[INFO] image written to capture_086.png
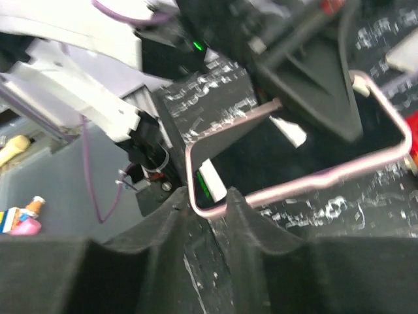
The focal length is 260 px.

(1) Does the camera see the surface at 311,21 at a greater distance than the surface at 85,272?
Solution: Yes.
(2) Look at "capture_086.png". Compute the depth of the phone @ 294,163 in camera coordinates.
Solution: 0.178 metres.
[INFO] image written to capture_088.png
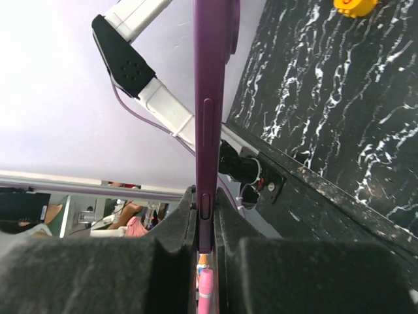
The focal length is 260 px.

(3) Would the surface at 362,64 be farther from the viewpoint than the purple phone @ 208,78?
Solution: Yes.
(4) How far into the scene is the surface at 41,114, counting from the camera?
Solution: 0.689 metres.
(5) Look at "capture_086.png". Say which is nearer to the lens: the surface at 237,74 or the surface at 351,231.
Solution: The surface at 351,231.
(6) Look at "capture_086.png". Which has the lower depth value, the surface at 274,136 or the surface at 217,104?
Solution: The surface at 274,136.
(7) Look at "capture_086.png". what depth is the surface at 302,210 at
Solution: 0.451 metres.
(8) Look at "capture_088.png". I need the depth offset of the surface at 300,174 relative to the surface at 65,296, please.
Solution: 0.480 metres.
